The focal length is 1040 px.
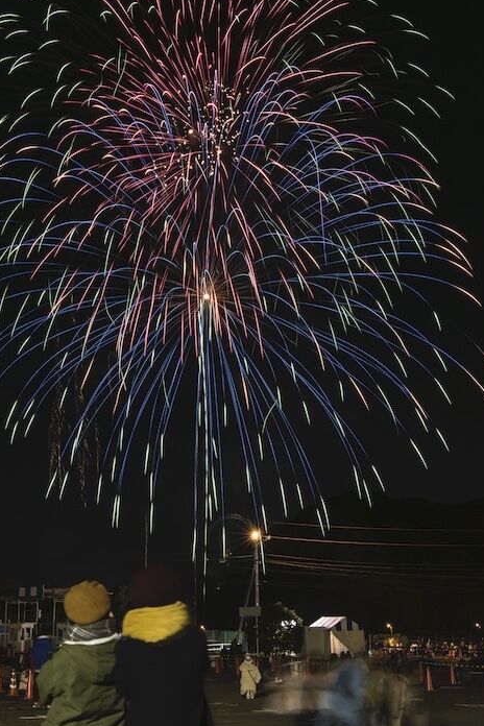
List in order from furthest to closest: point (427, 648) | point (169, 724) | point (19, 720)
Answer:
point (427, 648) → point (19, 720) → point (169, 724)

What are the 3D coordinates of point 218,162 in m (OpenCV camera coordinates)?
(-0.49, -4.14, 21.87)

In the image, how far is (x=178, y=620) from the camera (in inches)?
196

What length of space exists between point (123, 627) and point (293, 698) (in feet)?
61.4

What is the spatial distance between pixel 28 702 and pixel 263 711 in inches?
272

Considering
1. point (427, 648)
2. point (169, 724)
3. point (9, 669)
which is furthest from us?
point (427, 648)

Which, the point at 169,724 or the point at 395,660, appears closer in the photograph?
the point at 169,724

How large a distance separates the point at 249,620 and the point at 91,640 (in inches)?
2559

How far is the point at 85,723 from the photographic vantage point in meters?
5.18

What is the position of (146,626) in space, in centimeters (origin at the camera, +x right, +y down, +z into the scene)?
(-46, 128, 495)

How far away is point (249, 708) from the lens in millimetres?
23151

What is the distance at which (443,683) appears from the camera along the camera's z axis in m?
37.4

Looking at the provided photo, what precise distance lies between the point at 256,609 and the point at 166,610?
42091mm

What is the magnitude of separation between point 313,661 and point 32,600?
136 ft

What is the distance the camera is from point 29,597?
227 ft

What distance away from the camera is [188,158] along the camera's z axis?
21.8 m

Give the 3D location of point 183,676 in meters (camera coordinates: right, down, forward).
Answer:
(-0.28, 1.49, 4.82)

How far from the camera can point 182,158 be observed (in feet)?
71.2

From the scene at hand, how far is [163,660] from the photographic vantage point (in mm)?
4828

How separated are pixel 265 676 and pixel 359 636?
158 inches

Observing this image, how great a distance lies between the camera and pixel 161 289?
904 inches

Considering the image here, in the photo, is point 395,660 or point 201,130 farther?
point 201,130

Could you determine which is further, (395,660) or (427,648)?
(427,648)
